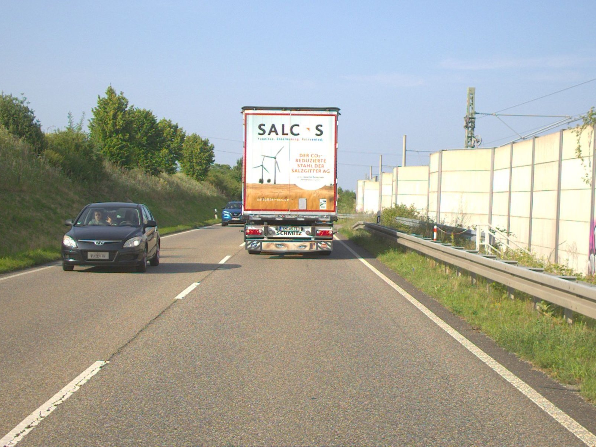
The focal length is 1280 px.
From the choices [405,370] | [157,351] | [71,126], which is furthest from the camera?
[71,126]

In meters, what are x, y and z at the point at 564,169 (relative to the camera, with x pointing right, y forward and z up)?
(9.30, 44.57, 1.87)

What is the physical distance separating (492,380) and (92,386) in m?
3.40

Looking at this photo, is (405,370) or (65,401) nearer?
(65,401)

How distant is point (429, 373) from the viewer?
37.4 ft

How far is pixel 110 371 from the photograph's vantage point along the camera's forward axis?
36.3 ft

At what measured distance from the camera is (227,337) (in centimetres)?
1416

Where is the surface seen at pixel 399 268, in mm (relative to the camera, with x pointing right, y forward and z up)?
(2309, 29146, -1006)

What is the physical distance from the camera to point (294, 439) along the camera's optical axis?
8.09 m

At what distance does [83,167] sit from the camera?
6787 cm

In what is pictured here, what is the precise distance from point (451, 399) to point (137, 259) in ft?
60.0

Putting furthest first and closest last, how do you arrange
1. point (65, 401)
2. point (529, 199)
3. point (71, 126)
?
point (71, 126)
point (529, 199)
point (65, 401)

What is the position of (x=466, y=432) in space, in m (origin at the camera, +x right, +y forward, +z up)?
(1.12, 8.45, -1.37)

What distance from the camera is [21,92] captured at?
66.6m

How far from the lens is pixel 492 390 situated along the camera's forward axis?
10.3 meters

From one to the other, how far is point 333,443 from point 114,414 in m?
1.76

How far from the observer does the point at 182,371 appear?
11.3m

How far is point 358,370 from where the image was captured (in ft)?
38.1

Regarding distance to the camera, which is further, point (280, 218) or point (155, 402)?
point (280, 218)

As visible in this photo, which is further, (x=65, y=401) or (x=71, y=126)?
(x=71, y=126)

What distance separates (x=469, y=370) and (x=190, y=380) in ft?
8.81

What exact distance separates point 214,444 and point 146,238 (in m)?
20.0

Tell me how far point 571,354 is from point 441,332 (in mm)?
3495
